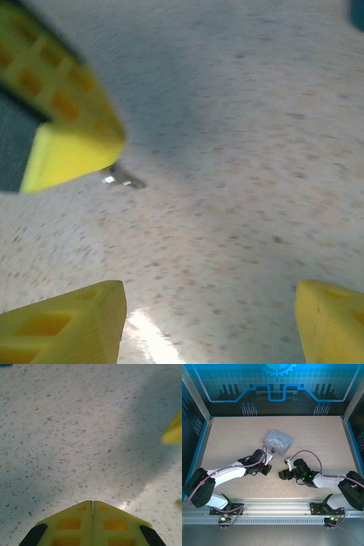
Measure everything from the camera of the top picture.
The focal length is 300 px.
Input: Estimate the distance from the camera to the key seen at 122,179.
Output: Approximately 0.150 metres.
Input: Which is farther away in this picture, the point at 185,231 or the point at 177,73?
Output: The point at 177,73.
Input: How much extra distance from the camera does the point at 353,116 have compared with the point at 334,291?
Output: Approximately 0.077 metres.
